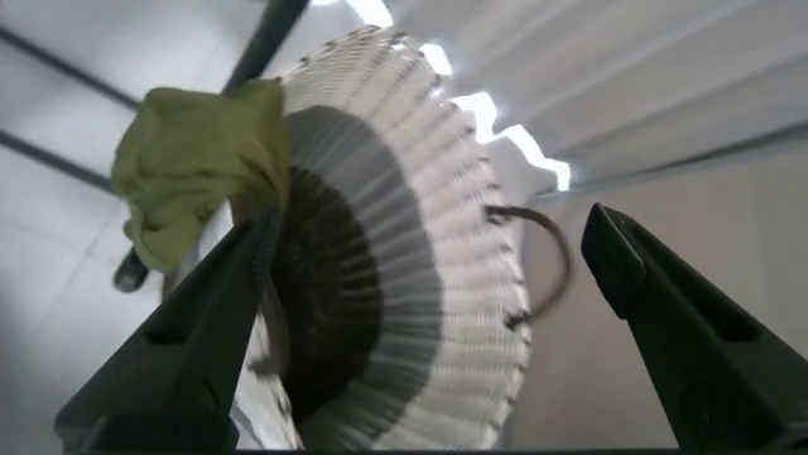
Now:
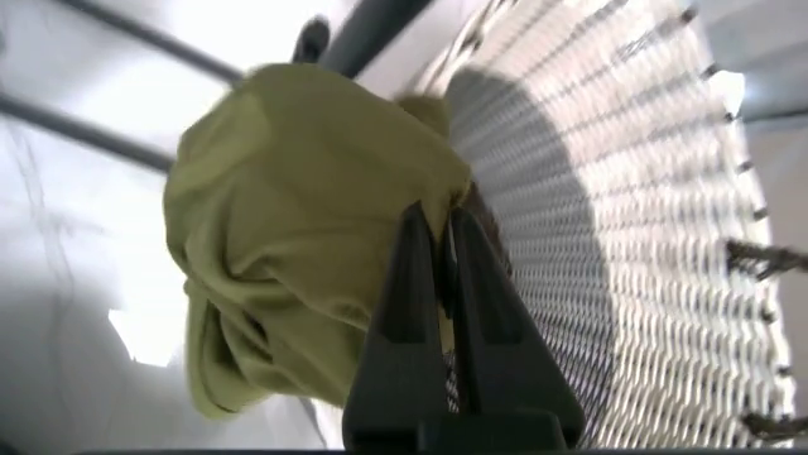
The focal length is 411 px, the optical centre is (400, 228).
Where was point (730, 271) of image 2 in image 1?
[486, 221]
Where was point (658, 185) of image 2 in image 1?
[449, 179]
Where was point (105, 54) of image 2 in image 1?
[55, 89]
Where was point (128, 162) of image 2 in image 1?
[60, 173]
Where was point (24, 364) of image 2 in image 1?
out of view
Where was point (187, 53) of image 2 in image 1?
[126, 97]
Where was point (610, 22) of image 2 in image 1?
[408, 80]
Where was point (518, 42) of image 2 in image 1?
[361, 91]
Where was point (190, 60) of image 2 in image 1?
[127, 101]
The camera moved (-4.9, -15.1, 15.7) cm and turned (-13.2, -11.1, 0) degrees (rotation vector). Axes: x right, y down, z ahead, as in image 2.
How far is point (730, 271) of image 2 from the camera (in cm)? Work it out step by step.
Match in image 1: (486, 221)
Lens distortion: small
With the camera's turn undone = (486, 221) rotated by (13.2, 11.1, 0) degrees = (579, 120)
Disparity in x = 579 - 730 = -151 px
Pixels from centre = 579 - 400 = 179 px
Depth = (focal length * move right - pixels from centre * move ahead) / disparity = (411 * (-4.9) - 179 * 15.7) / (-151) = (-2013.9 - 2810.3) / (-151) = -4824.2 / (-151) = 31.9 cm
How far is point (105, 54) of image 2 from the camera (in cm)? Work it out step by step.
Match in image 1: (55, 89)
Lens distortion: small
With the camera's turn undone = (55, 89) rotated by (13.2, 11.1, 0) degrees = (147, 1)
Disparity in y = 1 - 54 = -53 px
Pixels from centre = 1 - 228 = -227 px
Depth = (focal length * move down - pixels from centre * move ahead) / disparity = (411 * (-15.1) - (-227) * 15.7) / (-53) = (-6206.1 - (-3563.9)) / (-53) = -2642.2 / (-53) = 49.9 cm
